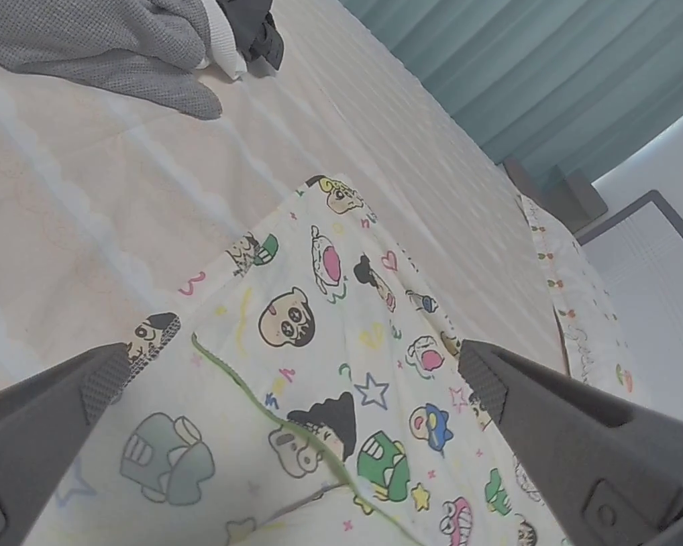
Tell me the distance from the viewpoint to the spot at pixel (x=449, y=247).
50.3 cm
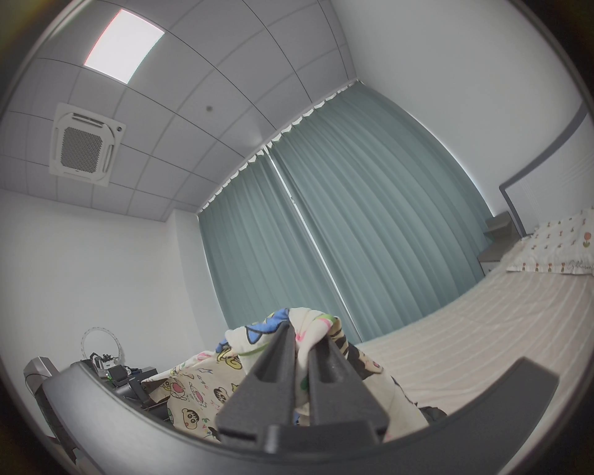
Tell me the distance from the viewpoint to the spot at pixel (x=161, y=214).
217.9 cm
